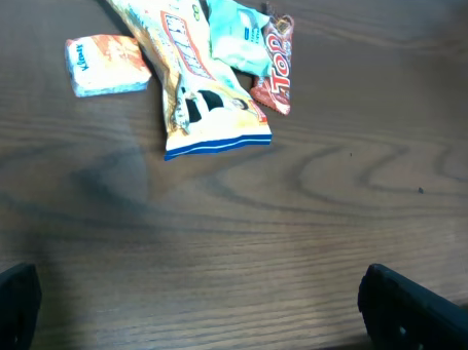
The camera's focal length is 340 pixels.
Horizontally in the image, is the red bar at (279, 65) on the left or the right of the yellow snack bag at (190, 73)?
right
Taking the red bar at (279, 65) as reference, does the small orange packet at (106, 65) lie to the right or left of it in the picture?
left
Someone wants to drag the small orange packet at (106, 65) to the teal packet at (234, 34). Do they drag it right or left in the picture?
right
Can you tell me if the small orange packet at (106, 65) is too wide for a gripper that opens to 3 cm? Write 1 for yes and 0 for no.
1
